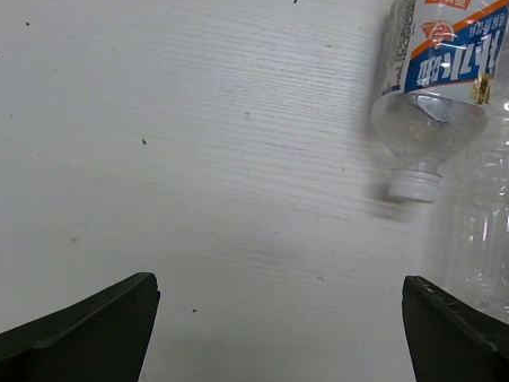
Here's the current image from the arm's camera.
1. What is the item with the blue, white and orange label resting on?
a flat, whitish surface
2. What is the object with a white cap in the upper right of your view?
a clear plastic bottle
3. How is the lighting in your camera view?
The lighting is soft and a little dim, with a cool greyish tone.
4. Distance, please: fingertips to the labelled bottle at x=444, y=68. I need it in inches. A rough figure will do. Format: JSON
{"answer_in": 7}
